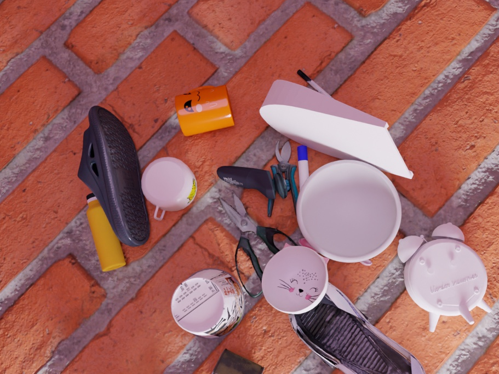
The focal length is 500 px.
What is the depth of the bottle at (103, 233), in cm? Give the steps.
Edges: (92, 193), (114, 269)
Real size across the view: about 14.6 cm
Apparent size = sqrt((114 - 92)^2 + (269 - 193)^2) = 79 px
Depth = focal length * real size / apparent size = 500 * 14.6 / 79 = 92.4 cm
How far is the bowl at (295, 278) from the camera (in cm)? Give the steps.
Edges: (295, 246), (295, 314)
Real size across the view: about 11.6 cm
Apparent size = 314 - 246 = 68 px
Depth = focal length * real size / apparent size = 500 * 11.6 / 68 = 85.3 cm
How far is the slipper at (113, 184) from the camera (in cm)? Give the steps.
Edges: (98, 105), (122, 243)
Real size across the view: about 25.7 cm
Apparent size = sqrt((122 - 98)^2 + (243 - 105)^2) = 140 px
Depth = focal length * real size / apparent size = 500 * 25.7 / 140 = 91.8 cm
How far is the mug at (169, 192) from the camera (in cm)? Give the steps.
Edges: (158, 158), (181, 210)
Real size across the view: about 10.3 cm
Apparent size = sqrt((181 - 158)^2 + (210 - 158)^2) = 57 px
Depth = focal length * real size / apparent size = 500 * 10.3 / 57 = 90.4 cm
